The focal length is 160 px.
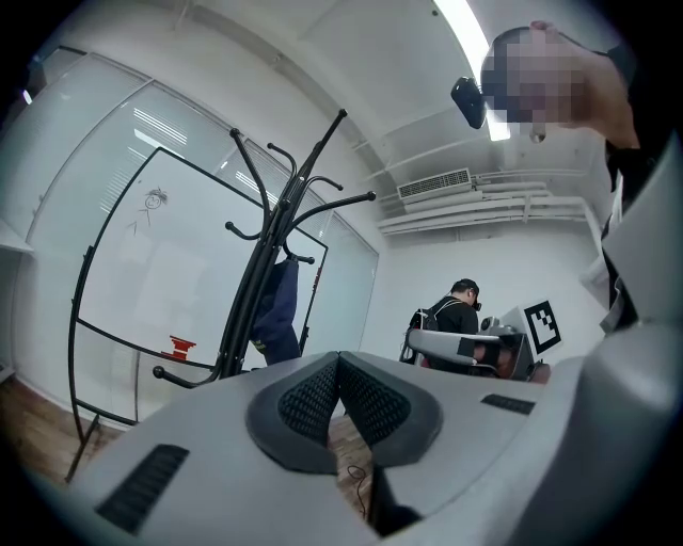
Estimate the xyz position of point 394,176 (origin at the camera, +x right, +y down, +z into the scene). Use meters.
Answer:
(0.844, -1.506, 2.224)

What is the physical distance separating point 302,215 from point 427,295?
217.7 centimetres

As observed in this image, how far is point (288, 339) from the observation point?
29.2cm

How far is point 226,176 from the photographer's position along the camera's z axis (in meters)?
0.920

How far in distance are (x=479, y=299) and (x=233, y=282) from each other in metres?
2.474

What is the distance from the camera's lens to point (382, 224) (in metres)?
2.434

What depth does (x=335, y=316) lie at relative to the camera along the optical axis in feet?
5.793

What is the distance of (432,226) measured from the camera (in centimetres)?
207.5

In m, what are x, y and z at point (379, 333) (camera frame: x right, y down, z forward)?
(0.548, 0.851, 2.140)

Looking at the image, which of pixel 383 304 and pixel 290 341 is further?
pixel 383 304

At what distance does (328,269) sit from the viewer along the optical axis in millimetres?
1701

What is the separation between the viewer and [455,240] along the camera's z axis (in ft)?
6.998

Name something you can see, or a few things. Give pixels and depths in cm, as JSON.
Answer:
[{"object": "stand", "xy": [268, 257], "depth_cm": 30.5}]

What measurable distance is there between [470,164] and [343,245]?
6.886ft

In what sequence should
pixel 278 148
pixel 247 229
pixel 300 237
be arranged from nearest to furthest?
pixel 278 148, pixel 247 229, pixel 300 237

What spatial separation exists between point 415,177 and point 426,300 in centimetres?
184.5

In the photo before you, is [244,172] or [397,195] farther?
[397,195]

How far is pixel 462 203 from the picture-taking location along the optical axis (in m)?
1.653
